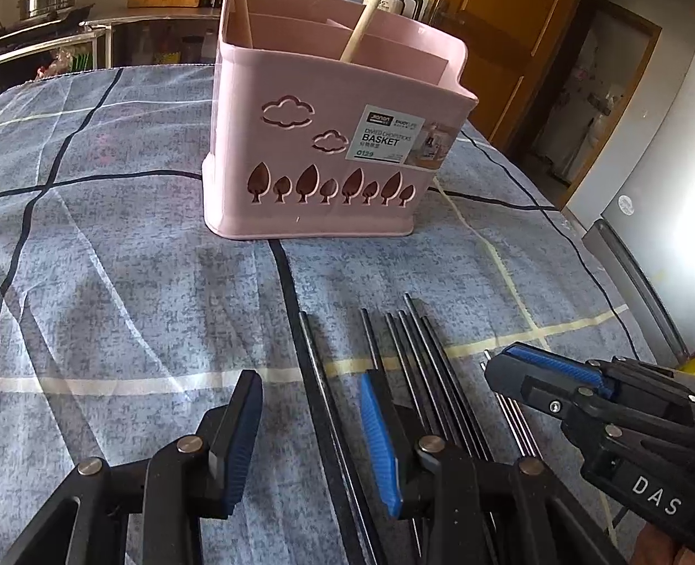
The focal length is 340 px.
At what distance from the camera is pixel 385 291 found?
0.640ft

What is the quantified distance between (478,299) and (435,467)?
16.3 centimetres

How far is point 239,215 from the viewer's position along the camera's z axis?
184 millimetres

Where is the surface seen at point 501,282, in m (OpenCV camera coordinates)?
(0.116, -0.001, 0.238)

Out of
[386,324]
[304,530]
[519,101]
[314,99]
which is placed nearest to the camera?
[304,530]

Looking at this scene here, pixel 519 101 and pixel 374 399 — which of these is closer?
pixel 374 399

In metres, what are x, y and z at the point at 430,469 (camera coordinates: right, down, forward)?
(0.022, 0.046, 0.074)

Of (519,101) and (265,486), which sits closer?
(265,486)

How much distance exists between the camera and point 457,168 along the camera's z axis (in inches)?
13.86

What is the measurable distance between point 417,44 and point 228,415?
10.14 inches

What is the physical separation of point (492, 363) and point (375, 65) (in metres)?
0.18

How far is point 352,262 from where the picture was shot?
0.661 ft

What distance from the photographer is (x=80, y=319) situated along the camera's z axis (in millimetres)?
122

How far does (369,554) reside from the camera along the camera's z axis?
0.10m

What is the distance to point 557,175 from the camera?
320.1 centimetres

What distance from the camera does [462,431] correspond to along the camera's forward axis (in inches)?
5.94

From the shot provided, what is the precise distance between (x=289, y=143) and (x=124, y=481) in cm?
15.7

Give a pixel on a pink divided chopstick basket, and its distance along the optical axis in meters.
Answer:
(333, 148), 0.169 meters
